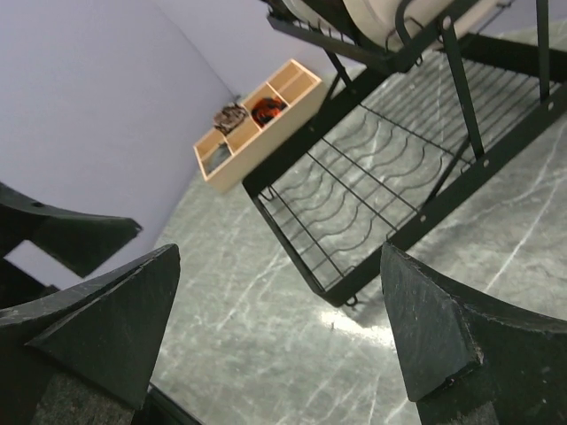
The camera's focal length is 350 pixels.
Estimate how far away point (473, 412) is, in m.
0.075
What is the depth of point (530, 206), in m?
0.397
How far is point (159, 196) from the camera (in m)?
0.852
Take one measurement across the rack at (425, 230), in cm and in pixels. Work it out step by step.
True size ≈ 39.0 cm
Opposite edges: (259, 165), (532, 141)
Size in pixels = √((532 - 259)² + (165 - 141)²) = 274 px
